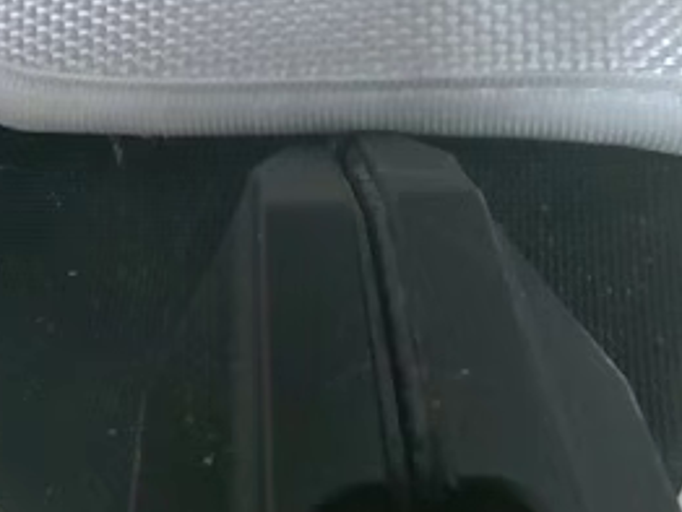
1. How far does pixel (370,320) lie from the point of view of this shot, in mm?
About 64 mm from the camera.
2. nearer the camera? pixel (402,232) or pixel (654,162)
Pixel (402,232), by the look of it.
3. What's the camera's distance to pixel (631,133), in mm?
Somewhere near 100 mm.
4. What's the z-distance of pixel (165,63) from the camera, in mm?
Close to 95 mm.
